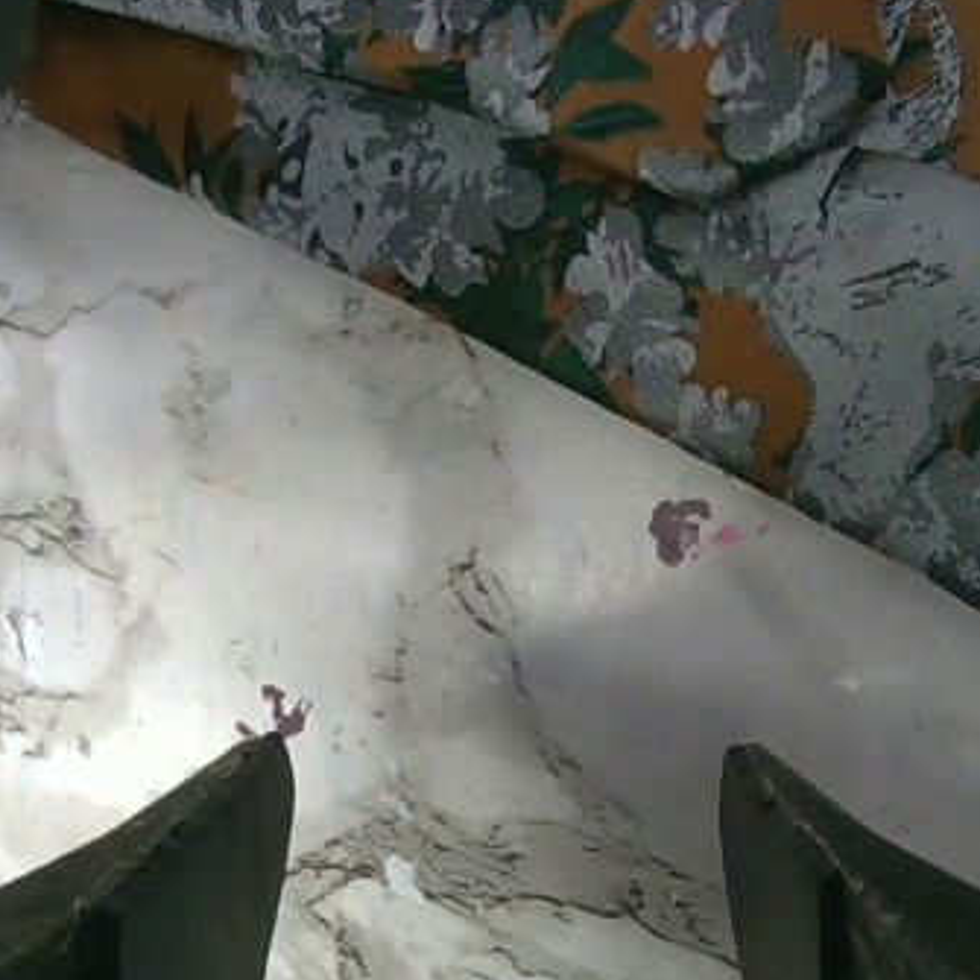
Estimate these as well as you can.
**Would the gripper still be short of the fabric at [864, 197] after advancing 7 centimeters in the direction it points?**
No

**Relative to the gripper, how far over to the left or right is the fabric at [864, 197]?**
4 centimeters right

